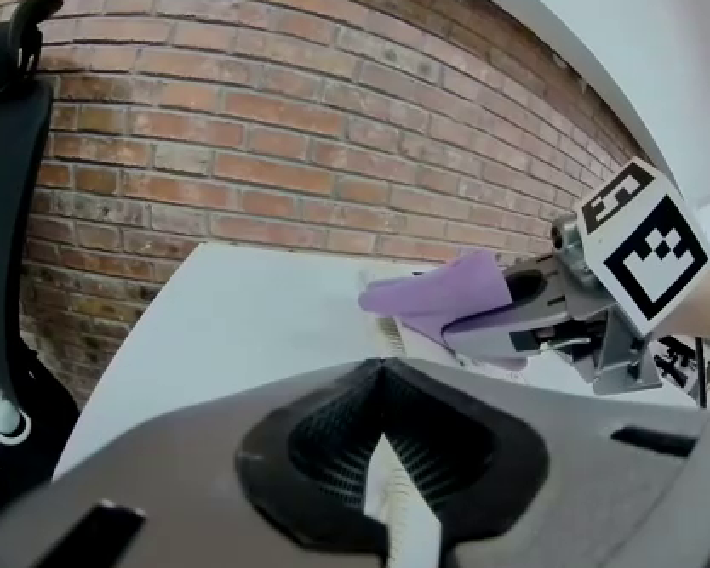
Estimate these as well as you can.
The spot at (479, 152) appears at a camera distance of 21.3 inches.
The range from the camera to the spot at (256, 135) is 16.4 inches.
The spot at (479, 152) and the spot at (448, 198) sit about 5.8 inches from each other.
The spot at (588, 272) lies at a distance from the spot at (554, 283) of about 1.4 inches.
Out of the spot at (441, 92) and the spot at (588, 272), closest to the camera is the spot at (588, 272).
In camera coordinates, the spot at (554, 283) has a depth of 6.2 inches.
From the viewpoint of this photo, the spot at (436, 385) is 3.6 inches away.
